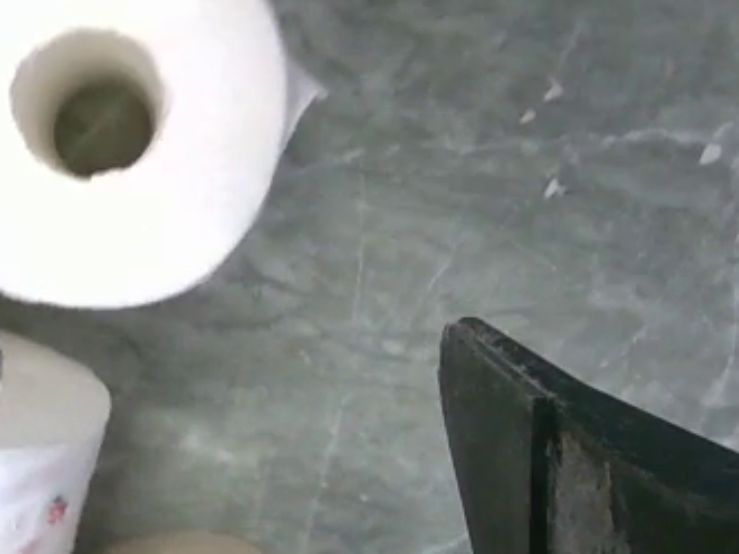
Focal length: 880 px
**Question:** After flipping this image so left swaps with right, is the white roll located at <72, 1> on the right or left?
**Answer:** right

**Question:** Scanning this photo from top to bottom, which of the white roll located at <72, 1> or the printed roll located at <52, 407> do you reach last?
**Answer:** the printed roll

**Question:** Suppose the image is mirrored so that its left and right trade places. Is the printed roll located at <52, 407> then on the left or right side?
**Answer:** right

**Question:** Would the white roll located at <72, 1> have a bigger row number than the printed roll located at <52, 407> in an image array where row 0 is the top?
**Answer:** no

